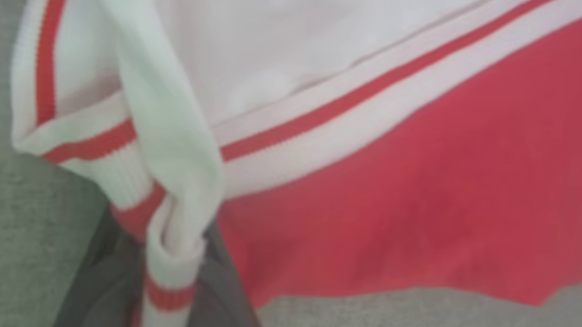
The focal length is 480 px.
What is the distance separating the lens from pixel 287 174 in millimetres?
98

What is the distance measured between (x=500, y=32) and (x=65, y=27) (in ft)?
0.319

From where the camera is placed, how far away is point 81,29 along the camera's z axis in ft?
0.241

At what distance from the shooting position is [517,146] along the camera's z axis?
0.144 meters

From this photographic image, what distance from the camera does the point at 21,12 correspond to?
0.071 meters

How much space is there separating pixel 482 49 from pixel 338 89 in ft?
0.127

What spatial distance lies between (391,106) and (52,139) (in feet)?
0.230

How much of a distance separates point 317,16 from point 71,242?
0.212 ft

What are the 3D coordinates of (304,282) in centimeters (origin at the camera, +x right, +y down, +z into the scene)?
(0.3, 2.8, 11.6)

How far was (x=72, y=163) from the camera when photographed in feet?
0.245

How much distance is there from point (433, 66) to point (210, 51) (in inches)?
2.03

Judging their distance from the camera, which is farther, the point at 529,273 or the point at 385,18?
the point at 529,273

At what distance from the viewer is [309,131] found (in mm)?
99

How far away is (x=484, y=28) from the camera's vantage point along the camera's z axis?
0.118 metres

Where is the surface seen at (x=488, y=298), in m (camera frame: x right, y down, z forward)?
(0.061, 0.042, 0.169)

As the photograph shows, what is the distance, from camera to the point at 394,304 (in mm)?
143

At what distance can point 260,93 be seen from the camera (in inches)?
3.73

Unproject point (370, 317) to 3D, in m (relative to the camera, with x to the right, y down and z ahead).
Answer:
(0.021, 0.042, 0.138)

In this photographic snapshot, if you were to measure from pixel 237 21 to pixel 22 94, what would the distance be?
41 millimetres
